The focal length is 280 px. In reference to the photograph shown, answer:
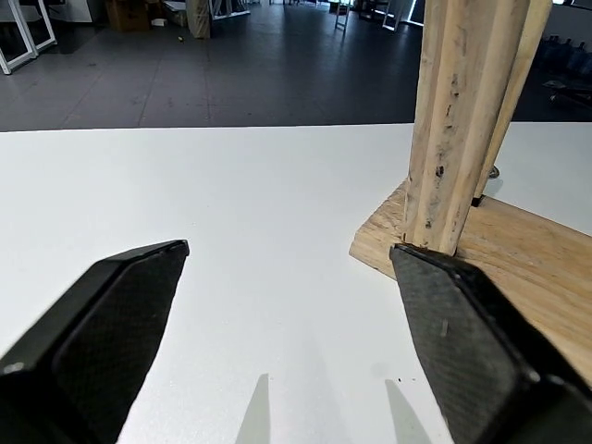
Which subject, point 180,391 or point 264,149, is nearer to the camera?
point 180,391

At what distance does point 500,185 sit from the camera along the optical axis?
1.146ft

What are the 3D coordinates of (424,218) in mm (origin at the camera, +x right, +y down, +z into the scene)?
(85, -12, 188)

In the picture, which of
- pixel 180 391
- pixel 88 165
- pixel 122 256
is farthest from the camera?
pixel 88 165

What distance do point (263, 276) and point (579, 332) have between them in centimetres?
21.4

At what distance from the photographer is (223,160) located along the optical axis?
332mm

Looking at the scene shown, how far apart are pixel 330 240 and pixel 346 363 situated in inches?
4.30

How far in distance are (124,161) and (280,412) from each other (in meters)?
0.302

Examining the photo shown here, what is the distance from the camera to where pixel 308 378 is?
0.162 metres

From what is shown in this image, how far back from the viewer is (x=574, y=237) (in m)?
0.246

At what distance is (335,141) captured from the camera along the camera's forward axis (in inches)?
15.51

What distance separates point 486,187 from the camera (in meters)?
0.342

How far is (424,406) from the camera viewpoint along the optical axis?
157 millimetres

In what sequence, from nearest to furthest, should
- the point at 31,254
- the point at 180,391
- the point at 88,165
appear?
the point at 180,391
the point at 31,254
the point at 88,165

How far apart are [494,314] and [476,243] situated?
21.4 centimetres

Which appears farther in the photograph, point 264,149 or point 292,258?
point 264,149

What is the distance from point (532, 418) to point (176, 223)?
10.00 inches

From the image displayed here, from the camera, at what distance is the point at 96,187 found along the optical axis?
10.83 inches

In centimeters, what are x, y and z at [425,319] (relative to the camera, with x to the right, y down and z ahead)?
(3.4, 2.2, 7.5)

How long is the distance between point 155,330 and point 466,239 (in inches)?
9.73

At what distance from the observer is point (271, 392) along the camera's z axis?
0.510 feet

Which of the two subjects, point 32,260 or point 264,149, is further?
point 264,149

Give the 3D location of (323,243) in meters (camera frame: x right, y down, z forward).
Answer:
(0.023, 0.006, 0.247)
